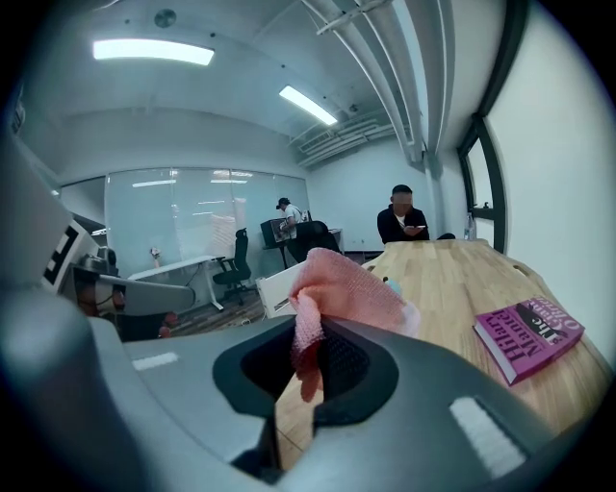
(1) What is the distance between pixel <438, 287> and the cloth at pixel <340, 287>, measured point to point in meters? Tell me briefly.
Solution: Estimated: 0.48 metres.
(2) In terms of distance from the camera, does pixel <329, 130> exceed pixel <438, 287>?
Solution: yes
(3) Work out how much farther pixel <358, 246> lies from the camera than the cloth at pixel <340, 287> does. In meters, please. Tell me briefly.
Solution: Approximately 3.44 metres.
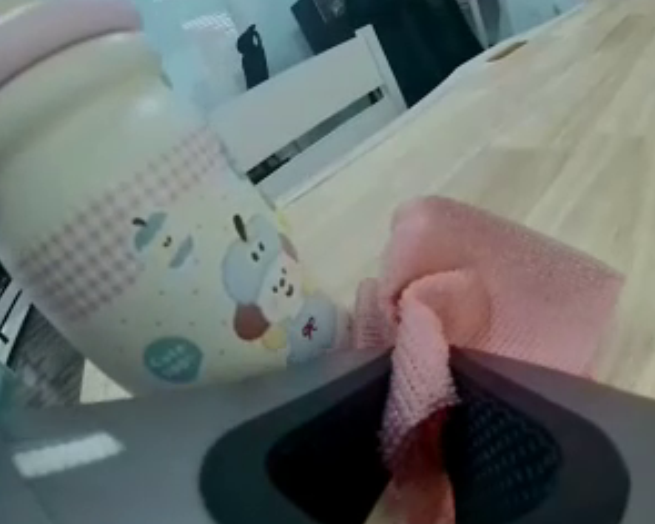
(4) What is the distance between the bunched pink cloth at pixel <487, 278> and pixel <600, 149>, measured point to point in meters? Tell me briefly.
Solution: Estimated: 0.16 metres.
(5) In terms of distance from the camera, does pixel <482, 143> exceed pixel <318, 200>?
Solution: no
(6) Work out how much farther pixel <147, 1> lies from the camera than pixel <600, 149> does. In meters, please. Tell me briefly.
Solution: Approximately 1.78 metres.
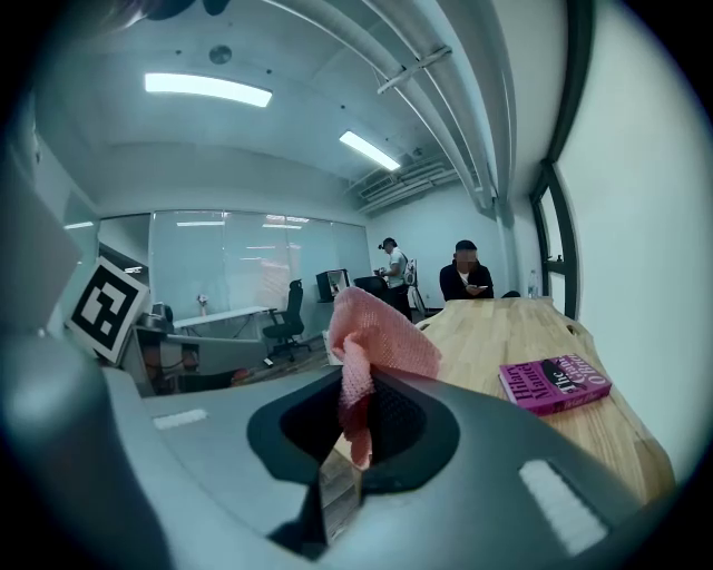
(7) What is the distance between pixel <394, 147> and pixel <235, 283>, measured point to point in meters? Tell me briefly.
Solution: Estimated: 3.53 metres.
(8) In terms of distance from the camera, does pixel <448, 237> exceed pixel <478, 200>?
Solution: yes
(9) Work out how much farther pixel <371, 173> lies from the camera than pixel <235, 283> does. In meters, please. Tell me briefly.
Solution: Approximately 0.70 metres.
